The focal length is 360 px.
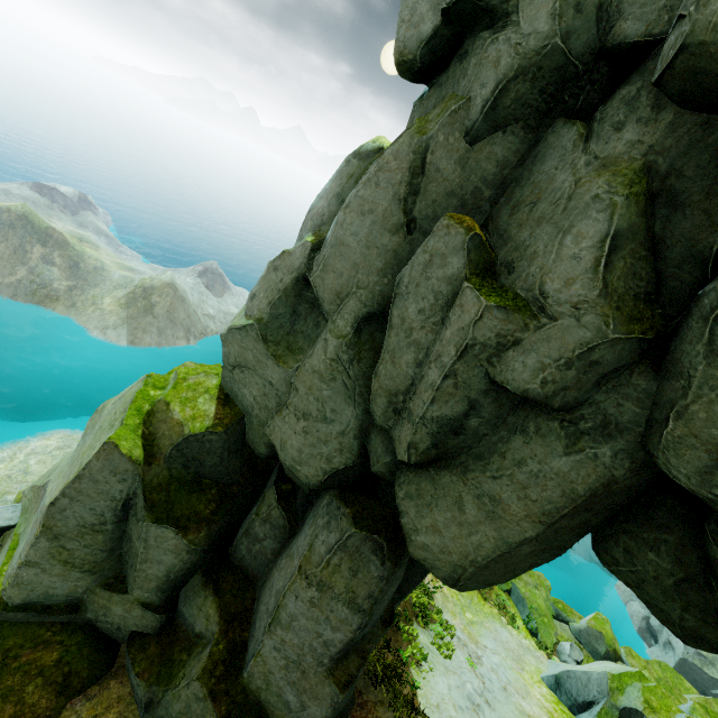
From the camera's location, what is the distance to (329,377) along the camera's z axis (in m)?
6.52

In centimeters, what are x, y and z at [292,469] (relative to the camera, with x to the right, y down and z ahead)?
(-141, 233, 758)

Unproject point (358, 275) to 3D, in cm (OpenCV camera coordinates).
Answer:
(-1, -138, 592)

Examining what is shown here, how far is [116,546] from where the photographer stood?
8945 mm

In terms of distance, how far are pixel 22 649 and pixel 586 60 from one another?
15.0m

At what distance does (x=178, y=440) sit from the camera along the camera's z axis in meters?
8.50

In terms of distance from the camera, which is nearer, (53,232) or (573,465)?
(573,465)

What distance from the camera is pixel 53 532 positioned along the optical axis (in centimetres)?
823

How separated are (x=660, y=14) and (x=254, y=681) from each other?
12.9 metres

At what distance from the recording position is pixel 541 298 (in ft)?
13.0

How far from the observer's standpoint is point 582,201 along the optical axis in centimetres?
381

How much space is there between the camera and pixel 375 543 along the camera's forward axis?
23.0 feet

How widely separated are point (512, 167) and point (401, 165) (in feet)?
5.09

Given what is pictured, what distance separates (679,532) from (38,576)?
12.4m

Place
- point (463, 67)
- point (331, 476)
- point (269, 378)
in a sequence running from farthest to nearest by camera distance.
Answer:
point (269, 378) → point (331, 476) → point (463, 67)

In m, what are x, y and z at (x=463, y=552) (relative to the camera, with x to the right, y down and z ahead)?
(1.61, 2.97, 5.50)

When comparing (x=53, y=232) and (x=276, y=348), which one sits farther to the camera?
(x=53, y=232)

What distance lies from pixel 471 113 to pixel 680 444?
4608mm

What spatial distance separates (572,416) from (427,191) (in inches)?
145

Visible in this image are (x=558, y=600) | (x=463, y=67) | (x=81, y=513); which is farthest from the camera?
(x=558, y=600)

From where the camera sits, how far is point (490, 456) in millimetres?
4965

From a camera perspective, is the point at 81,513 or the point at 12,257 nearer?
the point at 81,513

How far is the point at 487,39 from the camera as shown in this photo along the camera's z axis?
4.50 m
